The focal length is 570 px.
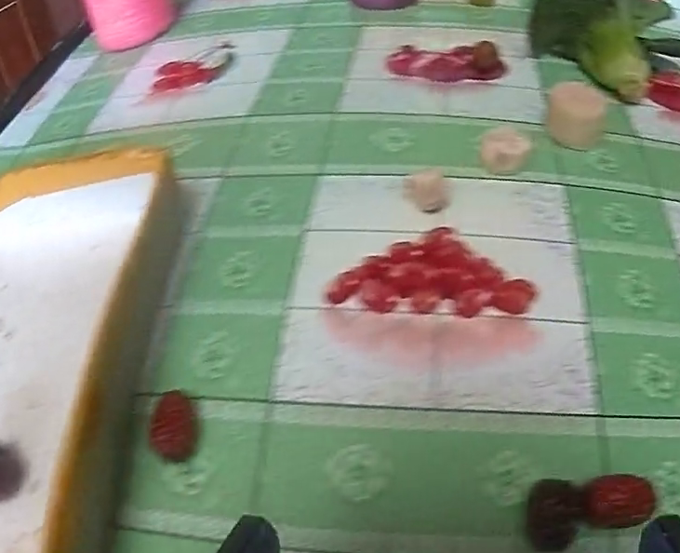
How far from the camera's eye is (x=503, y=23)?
44.3cm

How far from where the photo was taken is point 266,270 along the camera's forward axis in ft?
0.905

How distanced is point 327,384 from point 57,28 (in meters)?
1.465

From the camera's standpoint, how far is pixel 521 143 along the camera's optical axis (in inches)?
11.87

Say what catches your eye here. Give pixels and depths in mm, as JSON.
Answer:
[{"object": "leafy vegetable", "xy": [601, 29], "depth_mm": 350}, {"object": "red fruit", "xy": [173, 426], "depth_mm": 214}]

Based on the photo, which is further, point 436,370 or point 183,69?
point 183,69

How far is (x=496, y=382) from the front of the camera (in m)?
0.224

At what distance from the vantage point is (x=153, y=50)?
0.471 m

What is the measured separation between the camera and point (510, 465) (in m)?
0.200

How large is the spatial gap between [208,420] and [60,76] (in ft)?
1.342

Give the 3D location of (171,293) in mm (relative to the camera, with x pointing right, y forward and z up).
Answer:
(-83, 273, -6)

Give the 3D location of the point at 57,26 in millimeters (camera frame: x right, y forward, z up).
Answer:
(-760, 1265, 667)

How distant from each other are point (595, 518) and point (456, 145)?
0.739ft

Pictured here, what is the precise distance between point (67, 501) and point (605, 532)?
0.190 meters

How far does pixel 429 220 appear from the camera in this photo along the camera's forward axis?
28.7 cm

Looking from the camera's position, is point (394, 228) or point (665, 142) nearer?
point (394, 228)

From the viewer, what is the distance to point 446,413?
21.7 centimetres

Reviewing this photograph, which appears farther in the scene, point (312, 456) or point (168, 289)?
point (168, 289)
